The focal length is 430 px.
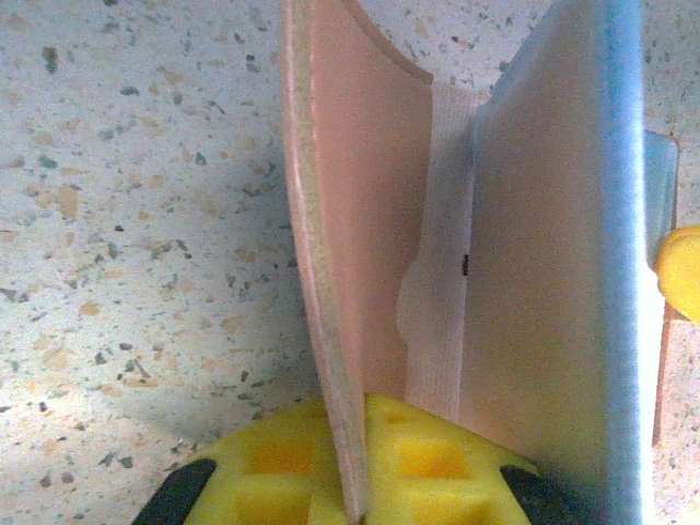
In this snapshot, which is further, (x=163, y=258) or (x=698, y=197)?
(x=698, y=197)

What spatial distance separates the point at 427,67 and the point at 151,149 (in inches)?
2.65

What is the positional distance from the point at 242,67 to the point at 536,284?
70 mm

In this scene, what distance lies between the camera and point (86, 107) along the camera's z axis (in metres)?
0.076

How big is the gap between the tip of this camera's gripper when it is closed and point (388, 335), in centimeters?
2.0

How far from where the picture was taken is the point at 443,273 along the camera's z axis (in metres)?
0.106

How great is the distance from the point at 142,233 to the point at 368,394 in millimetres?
55

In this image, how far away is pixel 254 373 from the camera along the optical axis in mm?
92

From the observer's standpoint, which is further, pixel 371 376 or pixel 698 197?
pixel 698 197

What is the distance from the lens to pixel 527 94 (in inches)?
2.80

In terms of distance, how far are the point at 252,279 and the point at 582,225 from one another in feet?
0.206

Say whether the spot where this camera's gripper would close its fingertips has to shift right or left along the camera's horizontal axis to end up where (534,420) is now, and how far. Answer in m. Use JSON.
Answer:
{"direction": "right", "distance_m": 0.028}

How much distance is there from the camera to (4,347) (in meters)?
0.074

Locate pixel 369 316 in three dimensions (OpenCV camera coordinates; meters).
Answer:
(0.004, 0.012, 0.091)

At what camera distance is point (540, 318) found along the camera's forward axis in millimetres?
65

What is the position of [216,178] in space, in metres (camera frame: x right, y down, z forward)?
(-0.027, -0.017, 0.086)

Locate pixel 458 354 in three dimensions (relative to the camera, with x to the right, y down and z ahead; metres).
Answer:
(0.028, 0.024, 0.109)

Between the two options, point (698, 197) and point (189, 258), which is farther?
point (698, 197)

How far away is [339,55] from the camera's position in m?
0.065

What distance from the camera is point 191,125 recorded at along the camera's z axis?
0.084m

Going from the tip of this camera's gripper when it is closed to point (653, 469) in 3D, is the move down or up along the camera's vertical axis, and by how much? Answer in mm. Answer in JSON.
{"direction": "down", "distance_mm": 42}

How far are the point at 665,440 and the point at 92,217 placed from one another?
198 mm

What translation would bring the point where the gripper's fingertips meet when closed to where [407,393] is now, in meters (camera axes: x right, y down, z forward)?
(0.013, -0.002, 0.011)

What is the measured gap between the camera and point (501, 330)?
0.082 meters

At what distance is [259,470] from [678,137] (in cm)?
17.2
